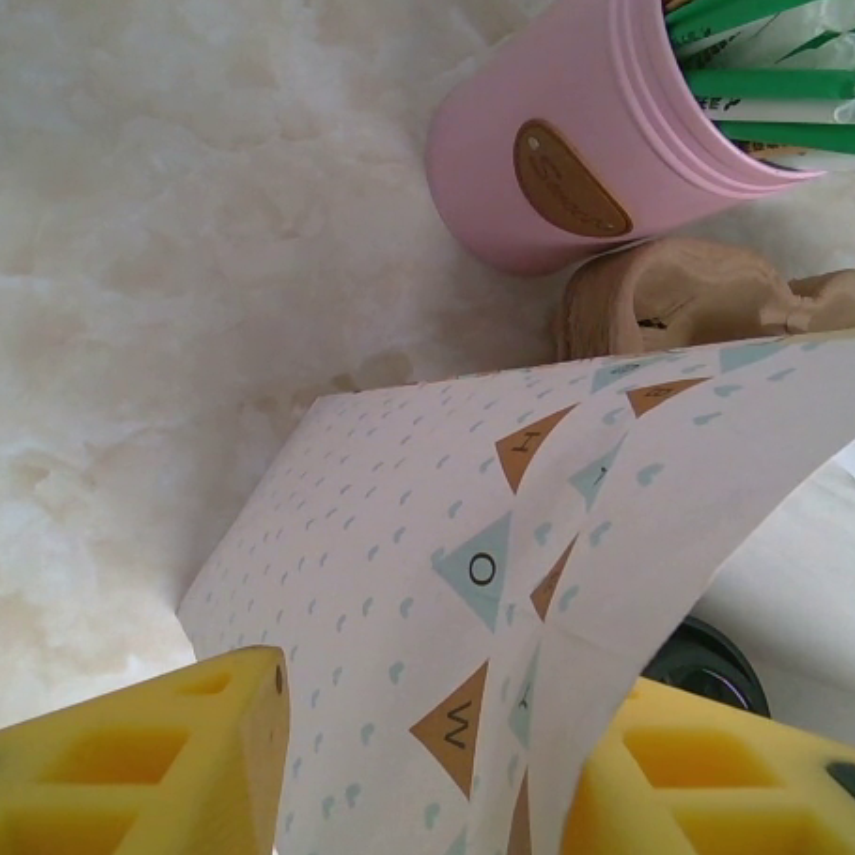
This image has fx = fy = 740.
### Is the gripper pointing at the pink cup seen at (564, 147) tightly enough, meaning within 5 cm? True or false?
False

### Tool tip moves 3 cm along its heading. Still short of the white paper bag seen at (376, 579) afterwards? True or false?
True

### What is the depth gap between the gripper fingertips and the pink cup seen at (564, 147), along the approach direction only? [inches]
8.4

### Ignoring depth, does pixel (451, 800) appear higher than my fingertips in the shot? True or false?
False

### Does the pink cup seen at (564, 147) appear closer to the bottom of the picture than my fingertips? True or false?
False

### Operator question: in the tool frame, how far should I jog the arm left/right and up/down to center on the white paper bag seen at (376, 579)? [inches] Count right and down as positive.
(-0.3, 1.3)

